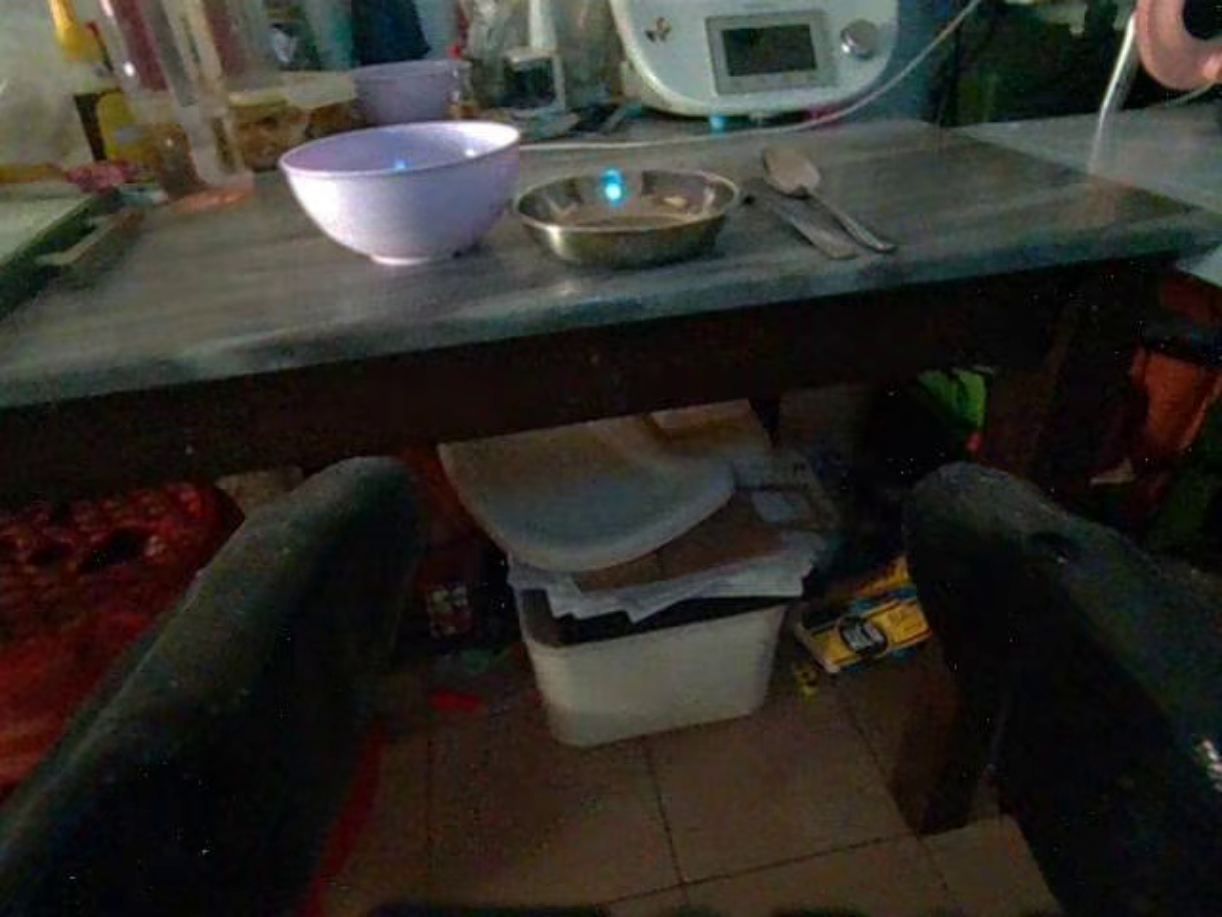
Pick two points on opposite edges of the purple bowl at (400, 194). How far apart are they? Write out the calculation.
Physical span ~ 12.8 cm
Edge pixels: (297, 201), (514, 187)
Span in pixels = sqrt((514 - 297)**2 + (201 - 187)**2) = 217 px
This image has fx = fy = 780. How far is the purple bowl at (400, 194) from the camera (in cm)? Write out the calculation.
Distance = focal length * physical span / span in pixels = 780 * 12.8 / 217 = 46.0 cm
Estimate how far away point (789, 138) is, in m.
0.739
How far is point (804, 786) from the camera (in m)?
0.927
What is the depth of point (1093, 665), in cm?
6.5
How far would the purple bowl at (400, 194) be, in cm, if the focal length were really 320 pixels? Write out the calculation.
Distance = focal length * physical span / span in pixels = 320 * 12.8 / 217 = 18.9 cm
